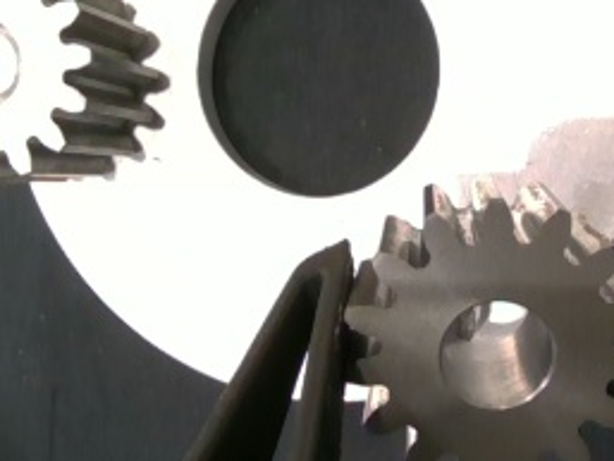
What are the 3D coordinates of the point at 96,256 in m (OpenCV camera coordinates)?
(-0.045, 0.006, 0.177)

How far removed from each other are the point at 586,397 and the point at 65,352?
133mm

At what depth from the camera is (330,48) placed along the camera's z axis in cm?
17.0

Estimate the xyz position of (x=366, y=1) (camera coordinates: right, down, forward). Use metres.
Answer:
(0.013, -0.048, 0.167)

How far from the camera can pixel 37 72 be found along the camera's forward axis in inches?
5.79

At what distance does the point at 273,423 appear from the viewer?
9.4 cm

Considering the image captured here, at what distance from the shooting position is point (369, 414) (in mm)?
106

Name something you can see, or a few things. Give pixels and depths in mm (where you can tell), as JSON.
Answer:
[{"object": "smaller gear", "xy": [498, 345]}, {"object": "round plate", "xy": [612, 82], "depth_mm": 151}]

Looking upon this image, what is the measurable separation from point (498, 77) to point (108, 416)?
0.392ft

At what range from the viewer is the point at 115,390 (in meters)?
0.190

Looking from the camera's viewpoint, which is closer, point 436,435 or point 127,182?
point 436,435

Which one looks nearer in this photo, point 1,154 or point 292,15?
point 1,154

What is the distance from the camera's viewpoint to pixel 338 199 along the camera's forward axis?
0.541ft

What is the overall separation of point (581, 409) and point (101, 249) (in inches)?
4.45

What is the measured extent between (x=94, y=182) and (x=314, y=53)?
2.15 inches

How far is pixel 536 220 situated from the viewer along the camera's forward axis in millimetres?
100

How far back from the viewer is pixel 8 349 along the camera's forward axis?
0.648 feet

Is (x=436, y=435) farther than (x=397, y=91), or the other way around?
(x=397, y=91)
